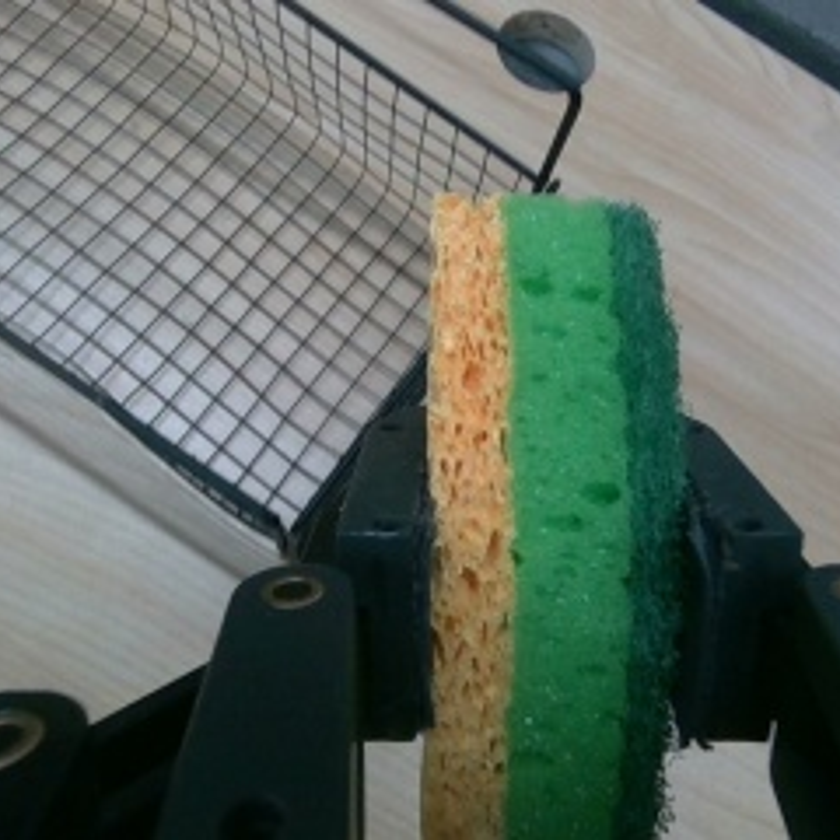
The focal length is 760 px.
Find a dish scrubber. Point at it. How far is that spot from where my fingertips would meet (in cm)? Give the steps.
Where the fingertips would meet: pixel (531, 463), depth ≈ 11.2 cm
Dish scrubber: pixel (551, 393), depth ≈ 8.1 cm
Ahead = object depth - fingertip depth = 8.1 - 11.2 = -3.1 cm
Right of the fingertips ≈ 0.0 cm
Down from the fingertips ≈ -0.9 cm
Total distance = sqrt(ahead^2 + right^2 + down^2) = sqrt((-3.1)^2 + 0.0^2 + (-0.9)^2) = 3.2 cm
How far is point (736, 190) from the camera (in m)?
0.359
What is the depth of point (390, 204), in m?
0.320
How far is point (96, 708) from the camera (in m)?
0.245
